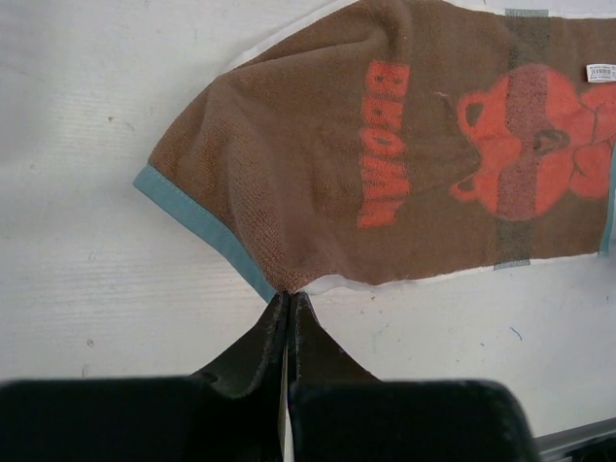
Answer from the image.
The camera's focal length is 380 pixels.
Estimate the real-world distance between the spot at pixel column 392, row 389 and the spot at pixel column 487, row 124. Spell it out.
Thirty-five centimetres
The spot at pixel column 172, row 15 vs the spot at pixel column 493, row 71: is the first one farther from the camera? (Y/N)
N
Check whether the distance from the camera to the spot at pixel column 184, row 336 is below 50 centimetres. (Y/N)
Y
Which one is farther, camera-wise: the spot at pixel column 487, row 221 or the spot at pixel column 392, row 389?
The spot at pixel column 487, row 221
The spot at pixel column 487, row 124 — depth? Spell it out.
Thirty-three centimetres
Give me the range from the camera to the spot at pixel column 363, row 120. Spell it out.
Twenty-nine centimetres
